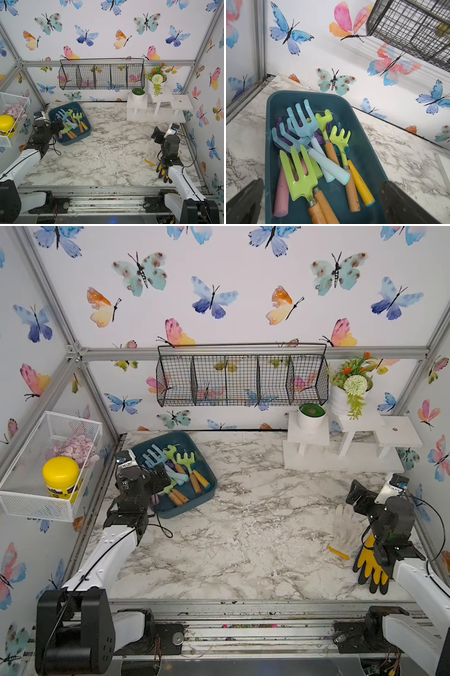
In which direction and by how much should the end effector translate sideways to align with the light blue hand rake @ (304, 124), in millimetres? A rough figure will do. Left 45 mm
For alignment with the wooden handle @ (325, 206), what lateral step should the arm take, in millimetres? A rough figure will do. Right 8 mm
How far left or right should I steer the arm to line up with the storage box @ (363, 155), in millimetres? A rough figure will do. Right 113 mm
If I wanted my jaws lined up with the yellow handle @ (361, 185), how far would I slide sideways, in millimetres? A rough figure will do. Right 94 mm
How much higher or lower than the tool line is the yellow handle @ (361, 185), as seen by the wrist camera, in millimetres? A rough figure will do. Down 183 mm
